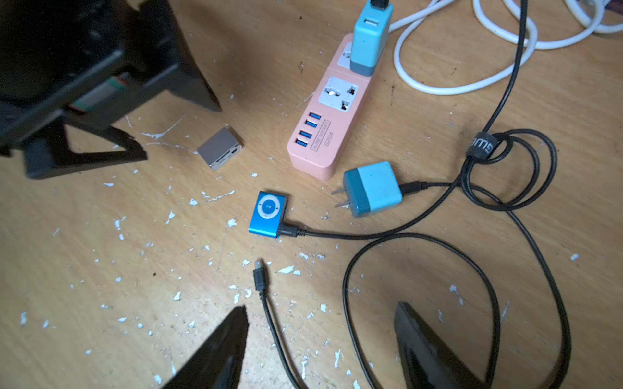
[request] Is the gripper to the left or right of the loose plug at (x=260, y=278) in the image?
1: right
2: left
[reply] 1: right
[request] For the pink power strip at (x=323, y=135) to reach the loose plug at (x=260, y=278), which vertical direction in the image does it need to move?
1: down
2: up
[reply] 1: down
